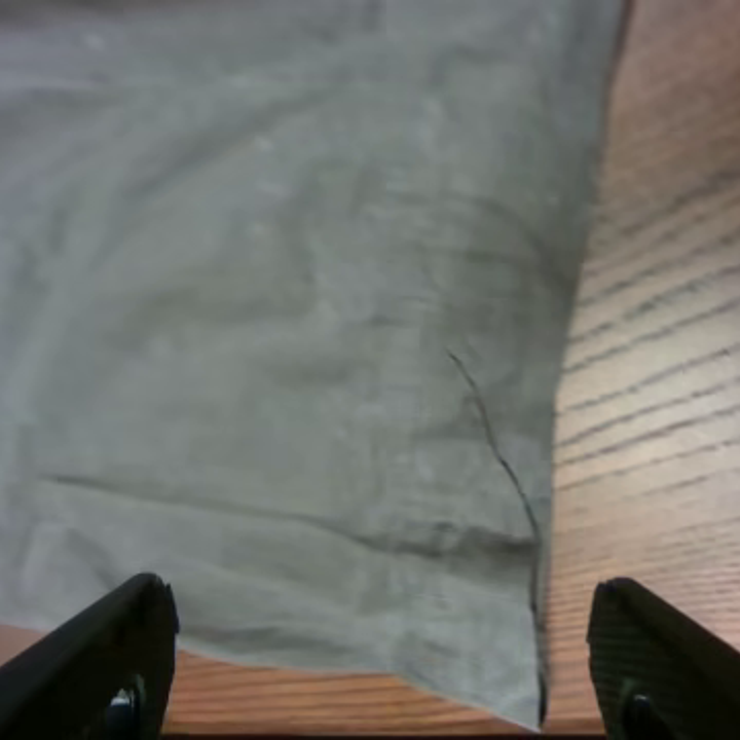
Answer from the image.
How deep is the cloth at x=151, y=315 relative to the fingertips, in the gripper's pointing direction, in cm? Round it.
I'd say 15 centimetres.
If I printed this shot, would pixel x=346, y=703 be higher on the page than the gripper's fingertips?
No.
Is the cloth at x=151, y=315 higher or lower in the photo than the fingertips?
In the photo, the cloth at x=151, y=315 appears higher than the fingertips.
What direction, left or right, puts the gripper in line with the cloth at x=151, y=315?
I'm going with left.
